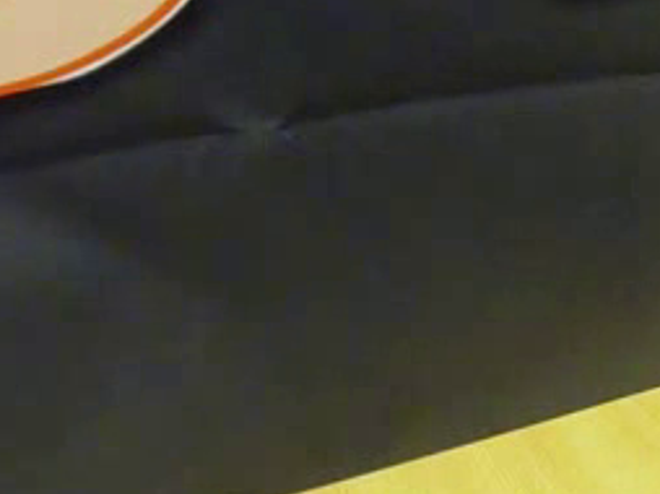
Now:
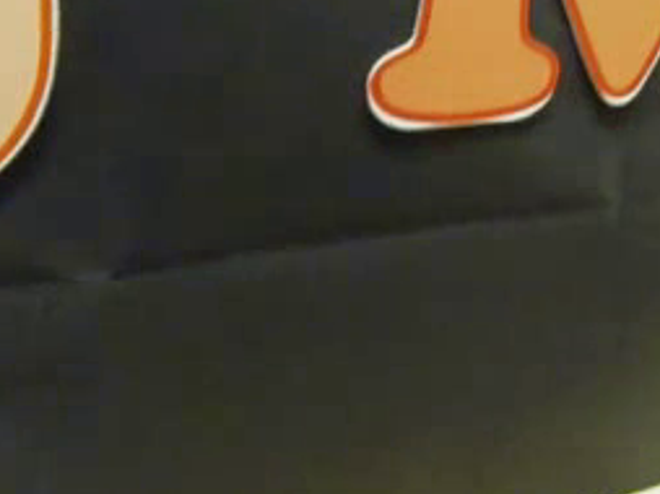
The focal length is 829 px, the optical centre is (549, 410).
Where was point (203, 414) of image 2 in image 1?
[368, 268]
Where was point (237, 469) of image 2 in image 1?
[399, 323]
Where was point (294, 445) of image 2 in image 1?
[457, 300]
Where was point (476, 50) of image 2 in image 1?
out of view
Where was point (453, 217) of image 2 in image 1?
[626, 73]
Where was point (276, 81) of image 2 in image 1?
out of view
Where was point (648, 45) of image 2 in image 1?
out of view
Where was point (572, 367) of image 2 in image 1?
out of view
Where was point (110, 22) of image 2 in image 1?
out of view
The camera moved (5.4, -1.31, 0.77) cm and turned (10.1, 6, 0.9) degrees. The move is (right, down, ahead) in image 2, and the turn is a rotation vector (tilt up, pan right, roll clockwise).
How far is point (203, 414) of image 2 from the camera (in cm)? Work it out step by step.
In image 1: (368, 268)
Lens distortion: too large to triangulate
Depth by eye ≈ 52.2 cm
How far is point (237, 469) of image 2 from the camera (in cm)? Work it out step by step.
In image 1: (399, 323)
Lens distortion: too large to triangulate
Depth by eye ≈ 55.8 cm
